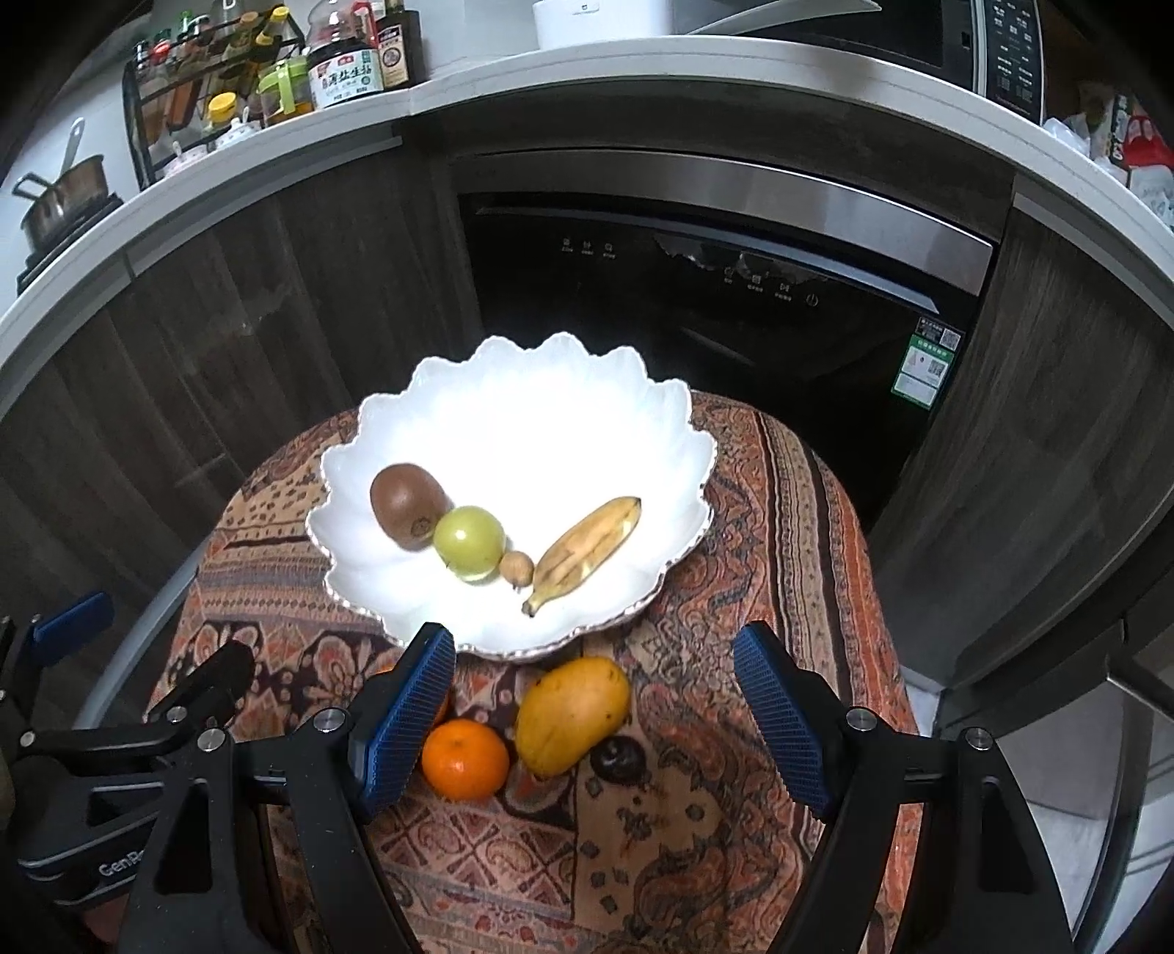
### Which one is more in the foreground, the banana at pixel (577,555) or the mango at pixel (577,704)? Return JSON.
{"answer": "mango"}

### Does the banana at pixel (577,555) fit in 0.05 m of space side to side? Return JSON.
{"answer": true}

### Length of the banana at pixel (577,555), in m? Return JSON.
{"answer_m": 0.104}

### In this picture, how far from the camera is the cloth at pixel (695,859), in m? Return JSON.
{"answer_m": 0.183}

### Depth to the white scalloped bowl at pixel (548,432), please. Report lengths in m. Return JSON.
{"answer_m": 0.379}

